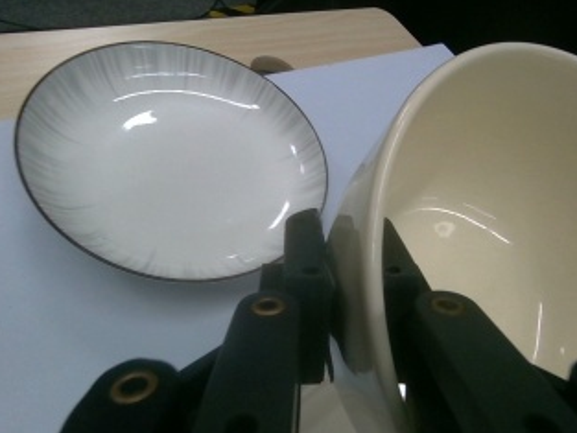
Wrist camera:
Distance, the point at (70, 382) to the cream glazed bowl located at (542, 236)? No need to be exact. About 21 centimetres apart.
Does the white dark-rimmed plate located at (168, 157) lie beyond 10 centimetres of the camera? yes
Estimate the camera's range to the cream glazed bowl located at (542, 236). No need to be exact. Looks like 12 centimetres.
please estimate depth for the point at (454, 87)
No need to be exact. About 10 centimetres.
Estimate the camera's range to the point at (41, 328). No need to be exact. Roughly 20 centimetres.
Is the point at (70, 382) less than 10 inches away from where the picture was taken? yes
